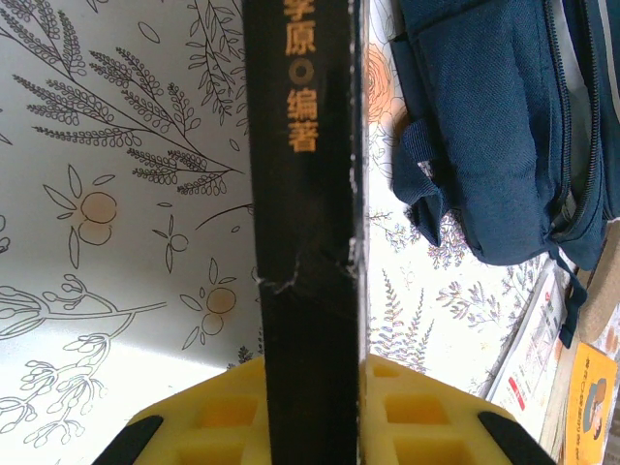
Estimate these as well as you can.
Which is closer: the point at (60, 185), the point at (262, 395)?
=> The nearer one is the point at (262, 395).
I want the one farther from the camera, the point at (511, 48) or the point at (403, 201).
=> The point at (403, 201) lies farther out.
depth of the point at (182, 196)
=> The camera is 0.140 m from the point at (182, 196).
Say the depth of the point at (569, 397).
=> 0.430 m, roughly.
